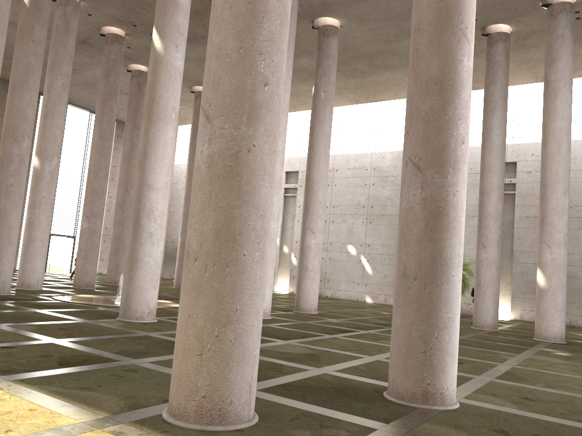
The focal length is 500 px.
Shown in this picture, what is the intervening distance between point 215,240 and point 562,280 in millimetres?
13304

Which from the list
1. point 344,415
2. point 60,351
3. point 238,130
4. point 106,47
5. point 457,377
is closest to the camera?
point 238,130

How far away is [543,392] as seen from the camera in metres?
7.14

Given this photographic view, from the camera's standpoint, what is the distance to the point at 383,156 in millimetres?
27440

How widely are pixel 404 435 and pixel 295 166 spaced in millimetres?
26428

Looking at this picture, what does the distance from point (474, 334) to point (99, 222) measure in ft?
46.7

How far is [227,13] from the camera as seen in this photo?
15.6 ft

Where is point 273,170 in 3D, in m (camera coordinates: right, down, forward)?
(-0.17, -0.46, 4.82)

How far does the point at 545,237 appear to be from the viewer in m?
14.9

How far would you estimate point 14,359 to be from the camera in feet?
20.8

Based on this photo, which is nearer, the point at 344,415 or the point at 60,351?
the point at 344,415

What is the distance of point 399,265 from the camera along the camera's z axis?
615 centimetres

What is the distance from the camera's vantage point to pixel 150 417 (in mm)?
4499

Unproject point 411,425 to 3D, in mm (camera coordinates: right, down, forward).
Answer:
(1187, 2042, 4954)

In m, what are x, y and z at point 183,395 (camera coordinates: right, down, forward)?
(-0.94, 1.55, 4.41)

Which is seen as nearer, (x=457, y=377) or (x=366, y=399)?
(x=366, y=399)

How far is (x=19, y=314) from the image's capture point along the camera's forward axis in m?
10.5

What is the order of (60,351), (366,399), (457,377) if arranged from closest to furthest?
(366,399)
(60,351)
(457,377)

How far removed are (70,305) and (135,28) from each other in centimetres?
1217

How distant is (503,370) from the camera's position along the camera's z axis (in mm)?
8694

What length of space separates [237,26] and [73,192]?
99.1 ft

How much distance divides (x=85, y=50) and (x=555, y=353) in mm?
21923

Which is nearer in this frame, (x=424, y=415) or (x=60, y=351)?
(x=424, y=415)
